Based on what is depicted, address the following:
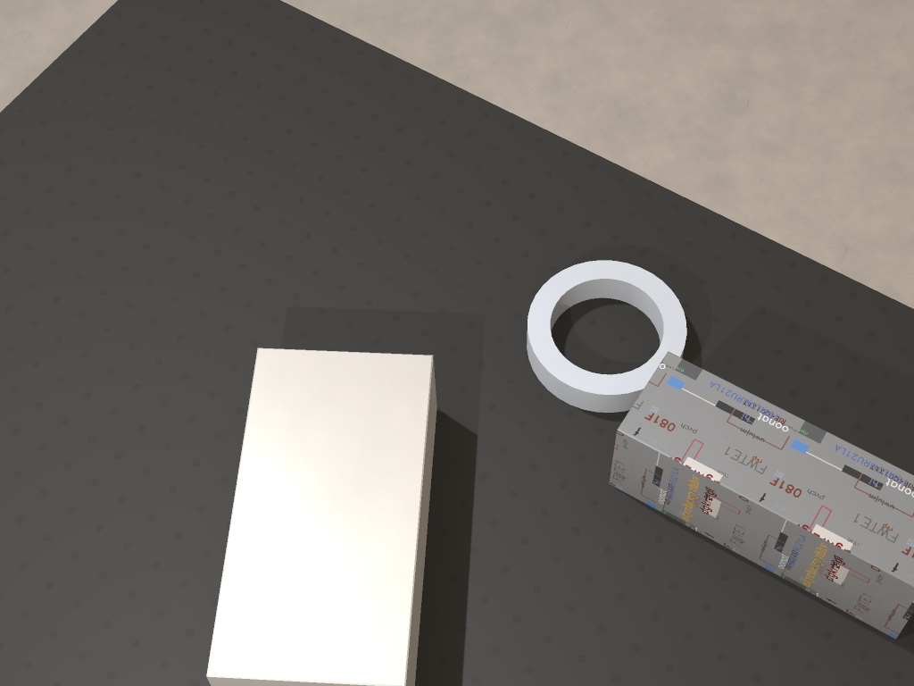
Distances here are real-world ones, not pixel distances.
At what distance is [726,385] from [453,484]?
0.19 meters

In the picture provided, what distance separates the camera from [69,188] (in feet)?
3.56

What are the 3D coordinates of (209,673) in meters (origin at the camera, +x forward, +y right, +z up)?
(0.817, -0.138, -0.184)

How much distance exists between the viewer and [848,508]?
33.62 inches

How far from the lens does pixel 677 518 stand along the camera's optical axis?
3.053ft

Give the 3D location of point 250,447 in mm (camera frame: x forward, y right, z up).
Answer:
(891, -125, -64)

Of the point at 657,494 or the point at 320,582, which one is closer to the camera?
the point at 320,582

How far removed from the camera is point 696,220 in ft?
3.47

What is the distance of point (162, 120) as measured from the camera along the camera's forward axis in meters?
1.12

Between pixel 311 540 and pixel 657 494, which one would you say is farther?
pixel 657 494

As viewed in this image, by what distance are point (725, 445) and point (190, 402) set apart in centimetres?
35.8

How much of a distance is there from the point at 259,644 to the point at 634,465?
0.25m

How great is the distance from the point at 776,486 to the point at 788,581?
81 millimetres

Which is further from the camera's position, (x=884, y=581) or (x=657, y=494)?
(x=657, y=494)

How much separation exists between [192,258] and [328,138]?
0.14m

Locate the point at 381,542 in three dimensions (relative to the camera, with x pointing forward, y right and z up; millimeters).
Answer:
(856, -44, -116)

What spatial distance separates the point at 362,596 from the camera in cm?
83.9

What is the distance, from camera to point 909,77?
7.150 feet

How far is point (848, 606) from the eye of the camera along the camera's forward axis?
2.926 ft

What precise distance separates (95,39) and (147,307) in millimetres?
263

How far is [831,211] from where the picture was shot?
2055mm
